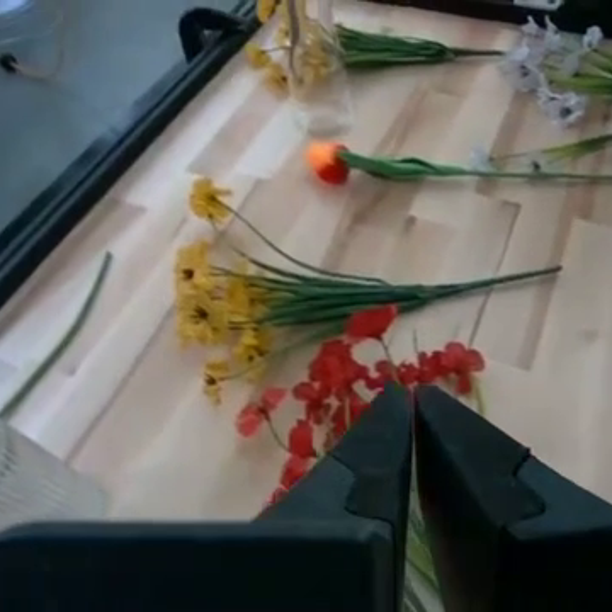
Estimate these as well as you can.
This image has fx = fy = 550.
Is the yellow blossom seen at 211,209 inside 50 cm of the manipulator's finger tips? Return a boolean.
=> true
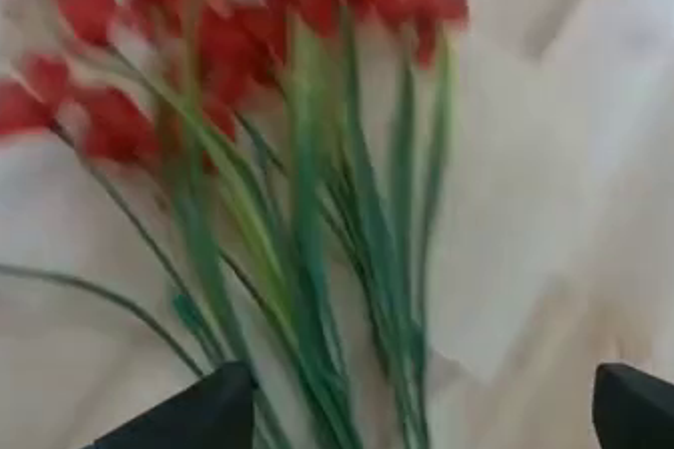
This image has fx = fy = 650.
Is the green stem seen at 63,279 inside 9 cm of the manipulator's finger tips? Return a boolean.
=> false
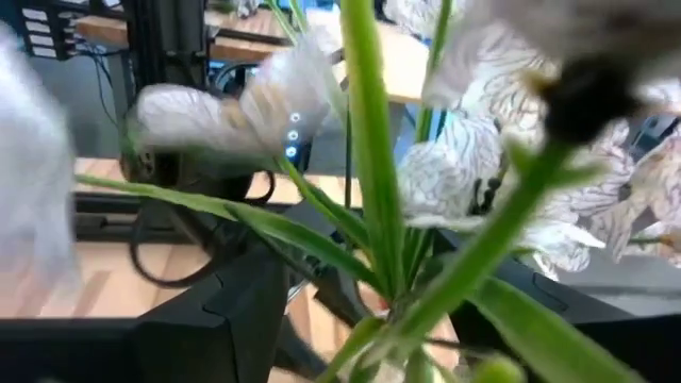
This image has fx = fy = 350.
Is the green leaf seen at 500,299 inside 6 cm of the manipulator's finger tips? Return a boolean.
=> true
